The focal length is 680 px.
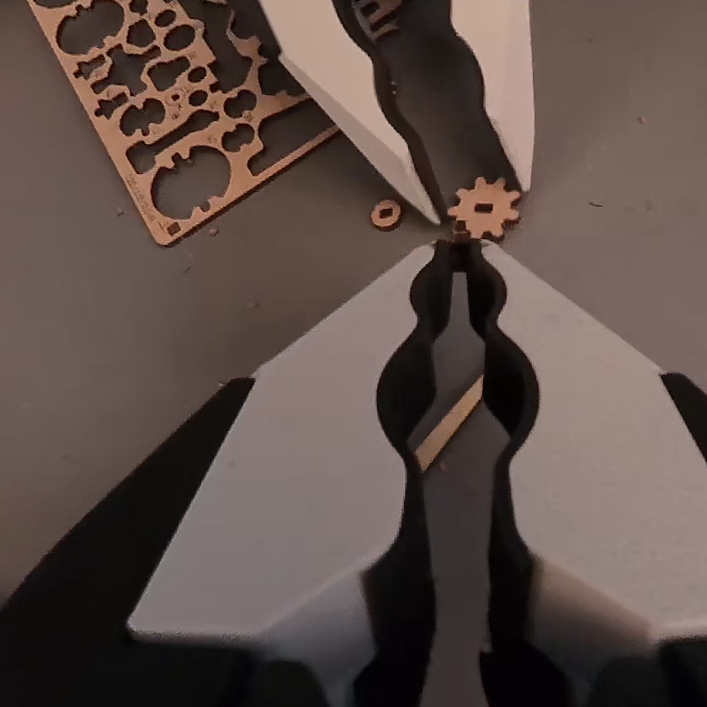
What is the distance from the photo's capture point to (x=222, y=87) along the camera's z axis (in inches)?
10.49

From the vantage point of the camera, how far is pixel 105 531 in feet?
0.266

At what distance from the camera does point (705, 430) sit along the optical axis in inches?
3.17

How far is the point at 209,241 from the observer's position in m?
0.241

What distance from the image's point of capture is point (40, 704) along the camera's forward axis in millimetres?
66

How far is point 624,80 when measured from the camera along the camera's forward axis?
201 millimetres

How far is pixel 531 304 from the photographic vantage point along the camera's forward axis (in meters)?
0.108
